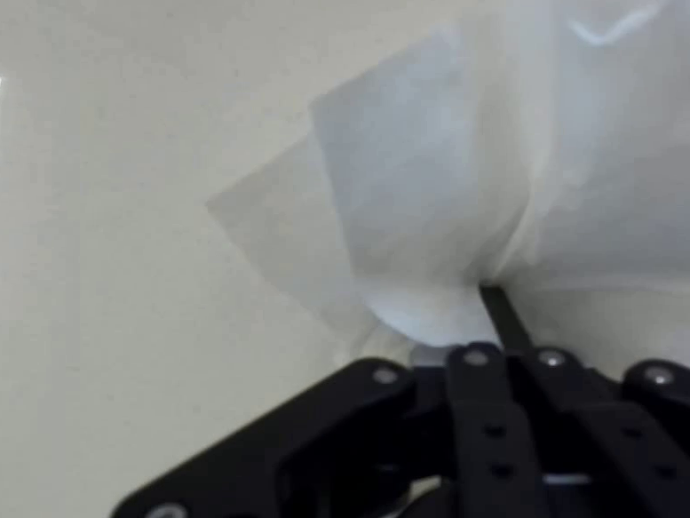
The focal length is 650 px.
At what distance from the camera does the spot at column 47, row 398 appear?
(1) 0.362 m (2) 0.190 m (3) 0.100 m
(2) 0.190 m
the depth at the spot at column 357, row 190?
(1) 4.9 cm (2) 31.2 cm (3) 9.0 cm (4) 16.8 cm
(4) 16.8 cm
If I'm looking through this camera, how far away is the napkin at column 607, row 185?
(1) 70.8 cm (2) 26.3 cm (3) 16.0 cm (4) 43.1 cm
(3) 16.0 cm
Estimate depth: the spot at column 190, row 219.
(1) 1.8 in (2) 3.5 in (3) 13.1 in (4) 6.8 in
(4) 6.8 in
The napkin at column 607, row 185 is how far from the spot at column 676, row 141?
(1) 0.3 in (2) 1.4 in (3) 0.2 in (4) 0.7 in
(4) 0.7 in
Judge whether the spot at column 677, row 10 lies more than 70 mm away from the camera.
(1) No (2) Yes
(2) Yes
